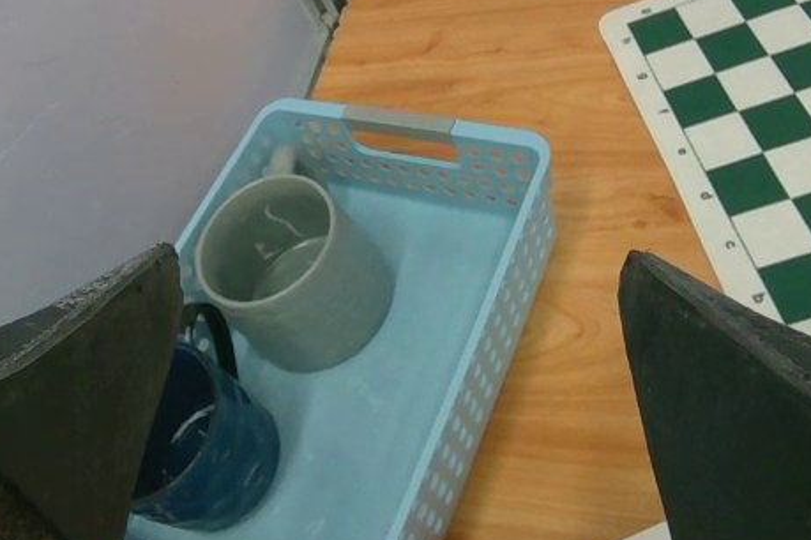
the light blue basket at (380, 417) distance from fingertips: 32.4 centimeters
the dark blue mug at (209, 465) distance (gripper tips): 28.9 centimeters
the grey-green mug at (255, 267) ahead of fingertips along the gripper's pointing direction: 18.2 centimeters
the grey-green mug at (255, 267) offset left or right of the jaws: Left 9.7 centimeters
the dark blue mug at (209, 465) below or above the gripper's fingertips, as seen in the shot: Below
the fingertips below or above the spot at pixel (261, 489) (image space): Above
